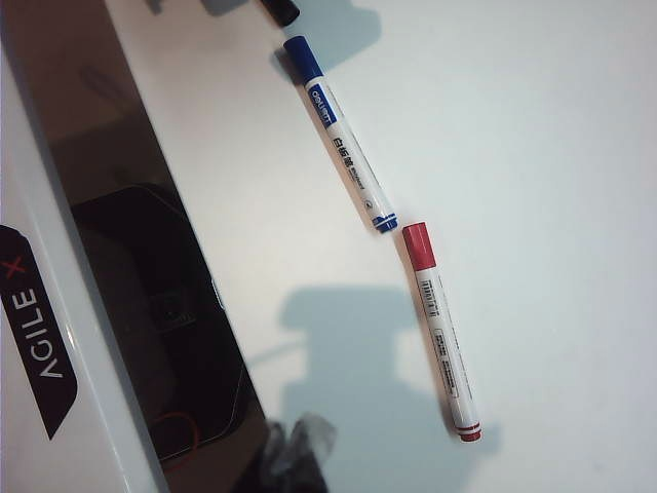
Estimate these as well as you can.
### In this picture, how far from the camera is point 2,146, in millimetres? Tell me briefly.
Point 2,146 appears at a camera distance of 309 mm.

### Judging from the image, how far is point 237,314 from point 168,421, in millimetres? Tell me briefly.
The real-world distance between point 237,314 and point 168,421 is approximately 731 mm.

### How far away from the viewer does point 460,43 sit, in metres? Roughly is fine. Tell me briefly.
Along the camera's viewing axis, point 460,43 is 0.34 m out.

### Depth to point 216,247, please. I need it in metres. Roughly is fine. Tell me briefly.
In this image, the depth of point 216,247 is roughly 0.31 m.

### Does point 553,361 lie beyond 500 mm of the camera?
Nope.

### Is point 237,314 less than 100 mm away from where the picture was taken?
Nope.

